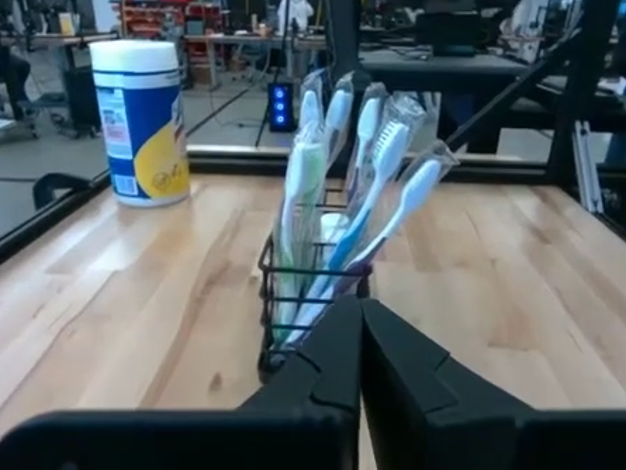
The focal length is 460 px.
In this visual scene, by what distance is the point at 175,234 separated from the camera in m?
0.61

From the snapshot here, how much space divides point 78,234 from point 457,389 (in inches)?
24.87

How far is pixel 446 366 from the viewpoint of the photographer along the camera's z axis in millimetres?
70

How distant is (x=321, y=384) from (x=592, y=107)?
2.860 ft

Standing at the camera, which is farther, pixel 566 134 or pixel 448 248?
pixel 566 134

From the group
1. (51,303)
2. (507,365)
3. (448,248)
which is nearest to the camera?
(507,365)

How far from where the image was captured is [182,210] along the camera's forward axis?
680mm

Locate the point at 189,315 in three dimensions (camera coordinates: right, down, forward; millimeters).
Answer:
(-121, 79, 448)

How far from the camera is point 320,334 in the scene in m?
0.08

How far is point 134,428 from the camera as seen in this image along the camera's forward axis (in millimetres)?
35

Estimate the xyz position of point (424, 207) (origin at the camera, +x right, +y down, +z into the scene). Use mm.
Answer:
(176, -43, 721)

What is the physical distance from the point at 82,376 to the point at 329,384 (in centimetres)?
37.5

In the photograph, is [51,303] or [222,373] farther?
[51,303]

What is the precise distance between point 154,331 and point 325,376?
1.292 ft

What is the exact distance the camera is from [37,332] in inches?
16.53

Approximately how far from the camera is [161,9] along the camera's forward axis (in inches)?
181.43

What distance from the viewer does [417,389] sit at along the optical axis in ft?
0.21

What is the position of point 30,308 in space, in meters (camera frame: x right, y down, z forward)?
(-0.281, 0.073, 0.452)

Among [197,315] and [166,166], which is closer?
[197,315]

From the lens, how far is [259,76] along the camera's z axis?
15.980ft

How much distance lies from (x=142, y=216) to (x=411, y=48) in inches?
44.72

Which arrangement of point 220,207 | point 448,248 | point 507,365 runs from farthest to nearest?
point 220,207, point 448,248, point 507,365

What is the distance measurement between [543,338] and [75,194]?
65.2 centimetres
